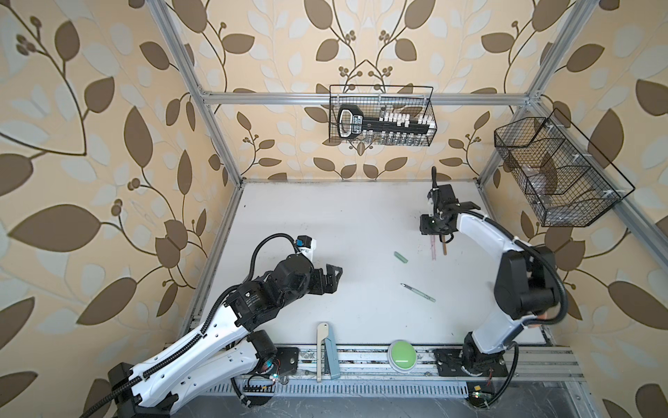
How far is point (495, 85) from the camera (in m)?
0.91
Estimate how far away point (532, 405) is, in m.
0.69
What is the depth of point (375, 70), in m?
0.87
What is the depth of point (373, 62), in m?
0.85
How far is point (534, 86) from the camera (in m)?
0.88
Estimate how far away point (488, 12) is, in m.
0.74
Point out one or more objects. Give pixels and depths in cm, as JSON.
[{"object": "green pen cap", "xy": [396, 254], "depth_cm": 97.2}, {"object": "side black wire basket", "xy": [568, 184], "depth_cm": 73.6}, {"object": "black socket set rail", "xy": [352, 123], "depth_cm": 84.7}, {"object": "green round button", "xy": [403, 356], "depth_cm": 74.7}, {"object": "rear black wire basket", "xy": [359, 115], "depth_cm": 82.7}]
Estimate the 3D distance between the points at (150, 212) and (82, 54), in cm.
38.5
